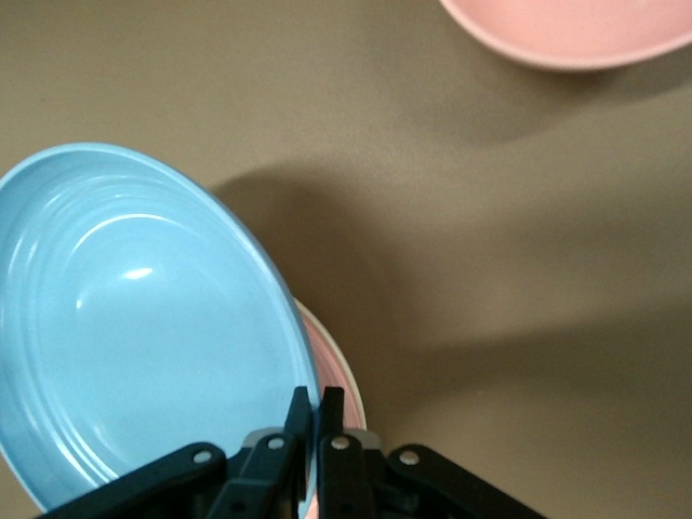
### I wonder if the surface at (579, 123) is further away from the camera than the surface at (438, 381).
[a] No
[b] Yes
[a]

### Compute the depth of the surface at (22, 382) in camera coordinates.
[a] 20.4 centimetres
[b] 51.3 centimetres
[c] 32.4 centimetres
[a]

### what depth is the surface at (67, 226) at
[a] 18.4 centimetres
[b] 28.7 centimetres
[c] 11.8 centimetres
[a]

